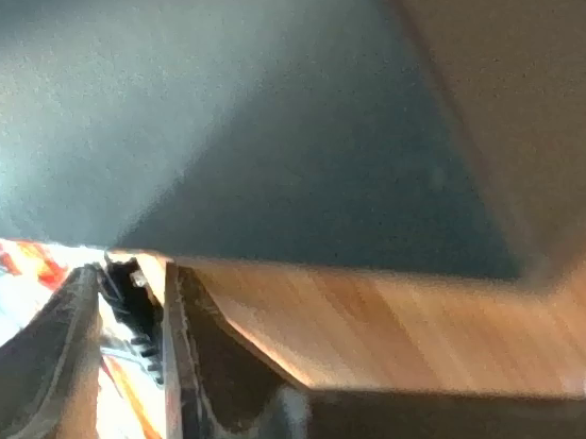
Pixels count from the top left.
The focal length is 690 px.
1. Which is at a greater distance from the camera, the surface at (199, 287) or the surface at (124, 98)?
The surface at (199, 287)
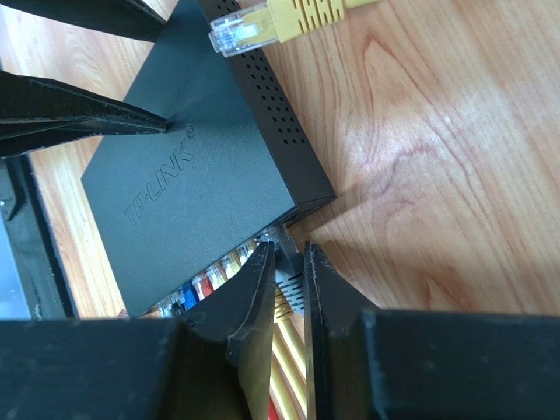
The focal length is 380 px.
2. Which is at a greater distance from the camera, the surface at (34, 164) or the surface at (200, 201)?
The surface at (34, 164)
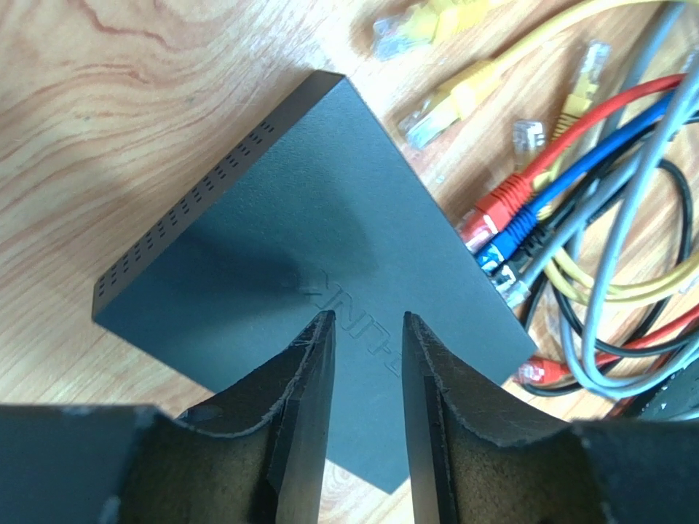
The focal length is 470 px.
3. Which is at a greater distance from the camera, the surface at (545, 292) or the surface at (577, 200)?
The surface at (545, 292)
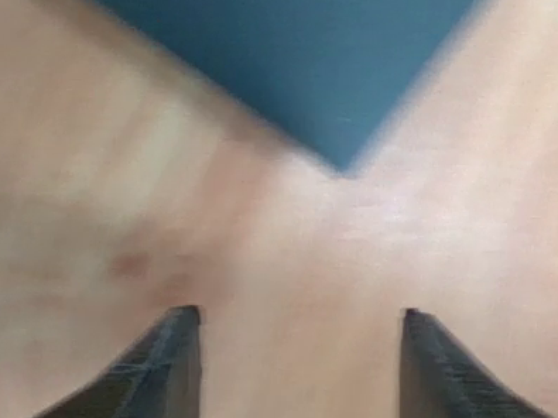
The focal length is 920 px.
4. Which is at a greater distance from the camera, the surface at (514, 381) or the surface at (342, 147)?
The surface at (514, 381)
